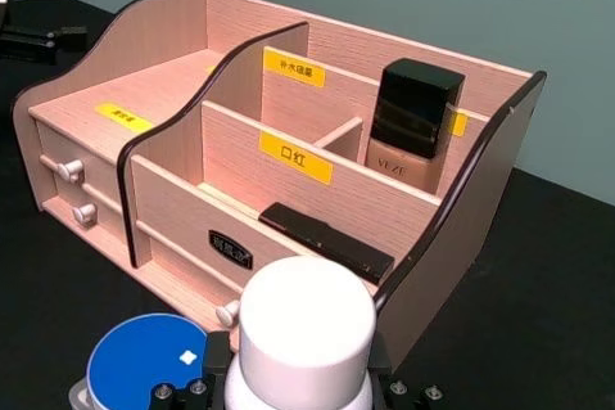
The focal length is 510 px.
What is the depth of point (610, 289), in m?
0.338
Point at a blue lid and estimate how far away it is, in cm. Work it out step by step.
Pixel: (155, 348)
Endpoints: (95, 397), (195, 324)
Span in pixels = √((195 - 95)² + (397 - 324)²) = 124 px
Real span ≈ 5.1 cm
Depth = focal length × real span / span in pixels = 510 × 5.1 / 124 = 21.0 cm
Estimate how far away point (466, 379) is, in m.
0.278
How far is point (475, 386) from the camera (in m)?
0.274
